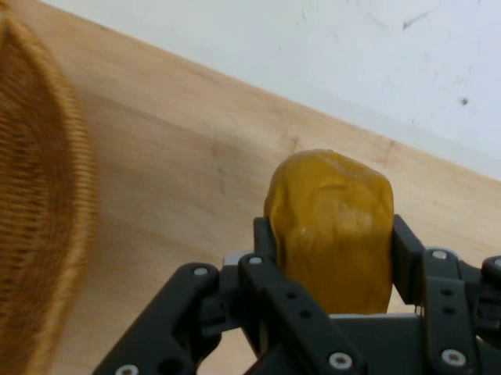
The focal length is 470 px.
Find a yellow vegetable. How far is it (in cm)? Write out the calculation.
Position in the image: (333, 226)
Opposite edges: (272, 229), (391, 233)
Size in pixels = √((391 - 272)² + (233 - 229)²) = 119 px
Physical size ≈ 4.4 cm
Distance from the camera = focal length × physical size / size in pixels = 470 × 4.4 / 119 = 17.4 cm
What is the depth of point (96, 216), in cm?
24.2
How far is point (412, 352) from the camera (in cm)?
10.4
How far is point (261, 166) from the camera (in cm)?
32.2
